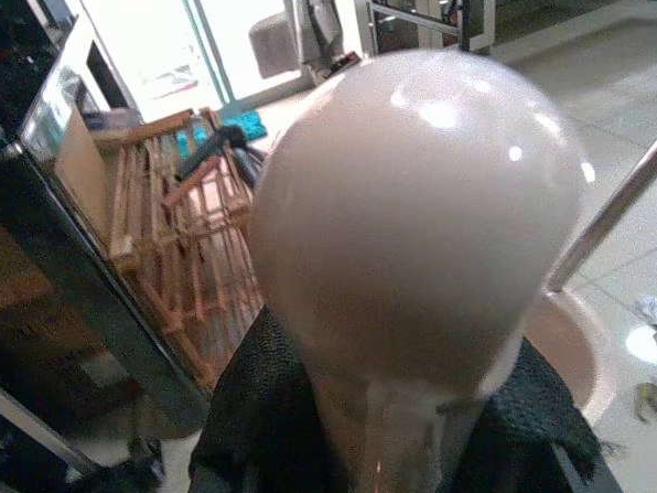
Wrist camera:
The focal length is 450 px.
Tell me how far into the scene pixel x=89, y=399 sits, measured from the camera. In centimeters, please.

The depth is 97.7 cm.

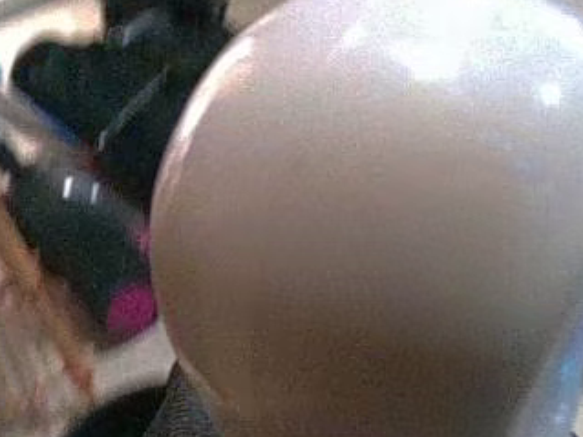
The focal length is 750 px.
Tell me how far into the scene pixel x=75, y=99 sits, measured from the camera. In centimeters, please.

The depth is 105.2 cm.

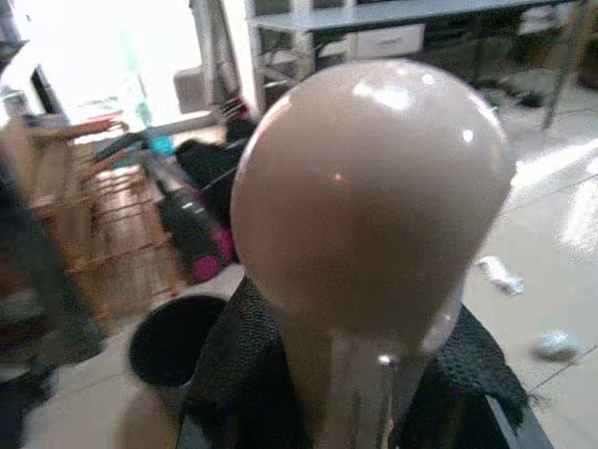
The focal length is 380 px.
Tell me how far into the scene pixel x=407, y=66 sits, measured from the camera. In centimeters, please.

The depth is 6.0 cm.

